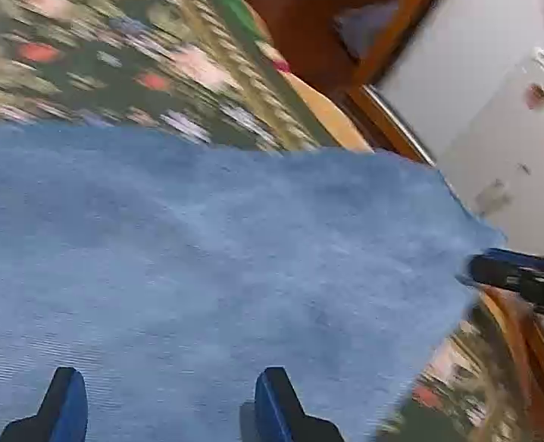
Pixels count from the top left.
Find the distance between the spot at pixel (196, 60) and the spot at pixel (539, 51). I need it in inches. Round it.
29 inches
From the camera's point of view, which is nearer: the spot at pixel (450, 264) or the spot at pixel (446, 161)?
the spot at pixel (450, 264)
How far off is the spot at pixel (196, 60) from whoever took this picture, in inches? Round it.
15 inches
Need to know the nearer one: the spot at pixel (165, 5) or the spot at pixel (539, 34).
the spot at pixel (165, 5)
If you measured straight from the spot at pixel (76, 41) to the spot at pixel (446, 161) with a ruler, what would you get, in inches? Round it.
35 inches
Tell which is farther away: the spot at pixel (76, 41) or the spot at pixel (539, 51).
the spot at pixel (539, 51)
